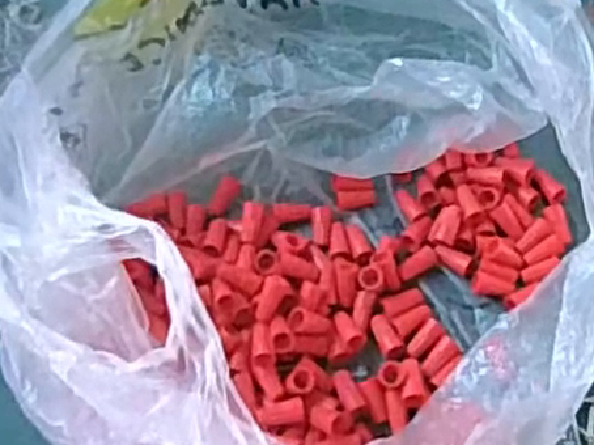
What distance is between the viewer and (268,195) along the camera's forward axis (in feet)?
1.76

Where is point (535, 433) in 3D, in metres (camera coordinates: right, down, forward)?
(0.107, 0.095, 0.421)

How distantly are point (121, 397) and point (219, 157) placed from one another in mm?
174

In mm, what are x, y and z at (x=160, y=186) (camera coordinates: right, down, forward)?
(-74, -21, 535)

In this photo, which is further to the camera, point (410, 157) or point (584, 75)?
point (410, 157)

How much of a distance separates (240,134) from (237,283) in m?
0.08

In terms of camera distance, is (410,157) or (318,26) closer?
(410,157)

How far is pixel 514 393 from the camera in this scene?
1.448 ft

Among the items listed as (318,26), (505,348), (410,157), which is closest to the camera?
(505,348)

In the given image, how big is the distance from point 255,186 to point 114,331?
12.6 centimetres

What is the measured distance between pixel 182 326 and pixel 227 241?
108mm

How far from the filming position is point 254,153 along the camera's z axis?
0.54 metres

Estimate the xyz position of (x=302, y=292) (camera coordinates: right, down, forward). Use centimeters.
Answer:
(0.4, 3.6, 49.6)

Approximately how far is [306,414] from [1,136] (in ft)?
0.63

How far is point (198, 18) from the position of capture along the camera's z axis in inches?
21.06

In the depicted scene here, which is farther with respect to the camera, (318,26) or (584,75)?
(318,26)

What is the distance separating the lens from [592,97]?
0.44m

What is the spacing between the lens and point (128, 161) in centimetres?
52.6

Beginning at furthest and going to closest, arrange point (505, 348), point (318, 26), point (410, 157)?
1. point (318, 26)
2. point (410, 157)
3. point (505, 348)

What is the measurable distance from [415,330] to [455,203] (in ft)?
0.25

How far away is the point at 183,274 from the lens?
42.1cm

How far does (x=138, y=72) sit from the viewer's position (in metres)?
0.53

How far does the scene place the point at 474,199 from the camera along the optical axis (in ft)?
1.68
